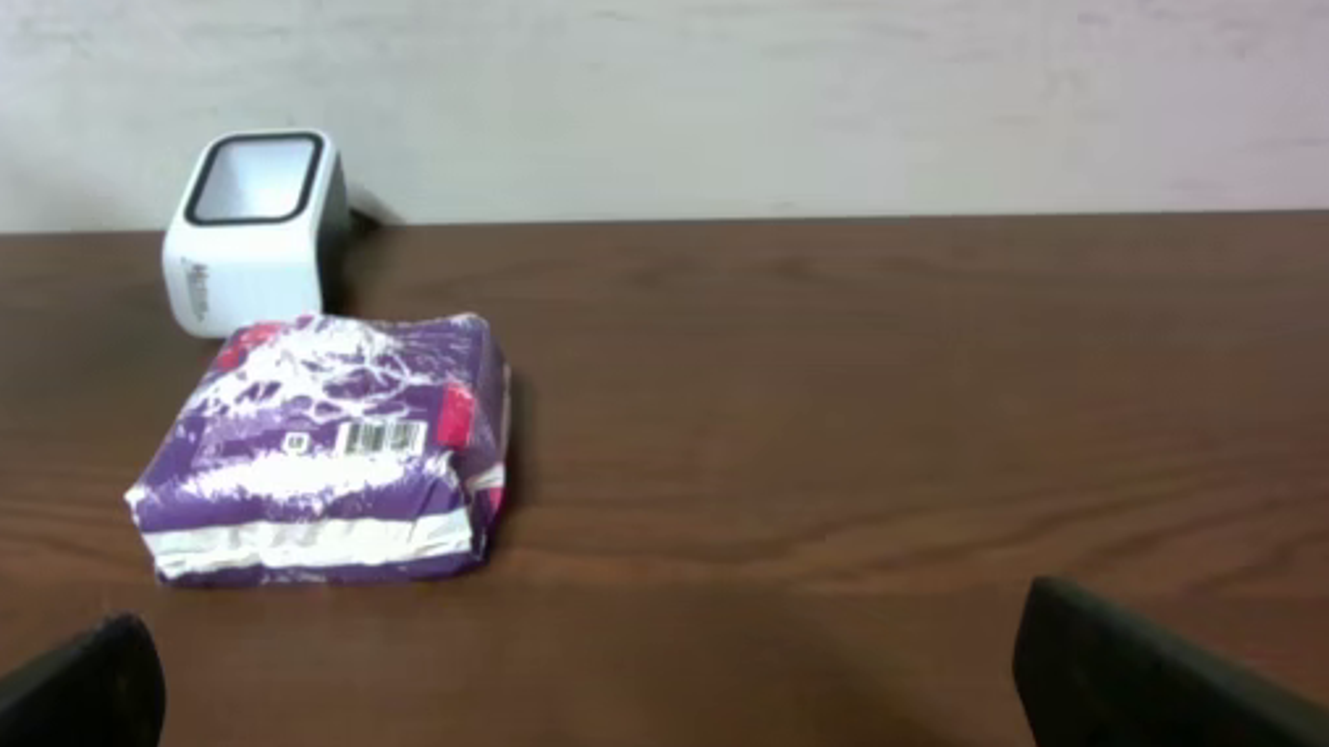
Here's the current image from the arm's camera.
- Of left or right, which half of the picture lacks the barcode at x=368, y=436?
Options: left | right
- right
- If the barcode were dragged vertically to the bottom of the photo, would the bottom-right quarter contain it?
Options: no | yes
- no
